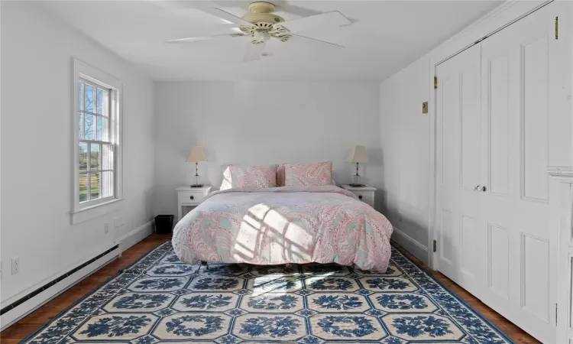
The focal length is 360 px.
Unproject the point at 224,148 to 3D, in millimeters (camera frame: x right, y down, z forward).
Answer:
(-936, -355, 5520)

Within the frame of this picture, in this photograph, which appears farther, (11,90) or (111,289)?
(111,289)

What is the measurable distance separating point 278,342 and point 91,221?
7.78 feet

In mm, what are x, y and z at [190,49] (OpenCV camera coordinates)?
(-1005, -1285, 3799)

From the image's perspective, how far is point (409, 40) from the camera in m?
3.50

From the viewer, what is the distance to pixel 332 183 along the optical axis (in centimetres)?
511

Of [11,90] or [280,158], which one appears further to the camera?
[280,158]

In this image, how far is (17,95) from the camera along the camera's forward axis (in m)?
2.50

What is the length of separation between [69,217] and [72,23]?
166 cm

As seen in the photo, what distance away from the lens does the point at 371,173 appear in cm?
555

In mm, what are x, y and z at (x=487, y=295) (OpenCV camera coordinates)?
(1518, 934, 2744)

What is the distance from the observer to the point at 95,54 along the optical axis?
360cm

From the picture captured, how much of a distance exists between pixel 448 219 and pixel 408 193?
3.54 feet

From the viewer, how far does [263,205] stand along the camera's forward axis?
350 centimetres

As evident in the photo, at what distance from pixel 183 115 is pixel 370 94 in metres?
2.88

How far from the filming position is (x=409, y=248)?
14.2 ft

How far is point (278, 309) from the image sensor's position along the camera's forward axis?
8.71ft

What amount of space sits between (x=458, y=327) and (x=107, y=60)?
4.03 meters

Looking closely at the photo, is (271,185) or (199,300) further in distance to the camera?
(271,185)

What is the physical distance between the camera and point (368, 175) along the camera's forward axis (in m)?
5.55

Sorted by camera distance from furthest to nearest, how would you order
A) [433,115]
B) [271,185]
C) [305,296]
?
[271,185] > [433,115] > [305,296]

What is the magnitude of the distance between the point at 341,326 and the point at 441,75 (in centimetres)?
254

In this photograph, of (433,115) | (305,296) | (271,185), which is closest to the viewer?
(305,296)
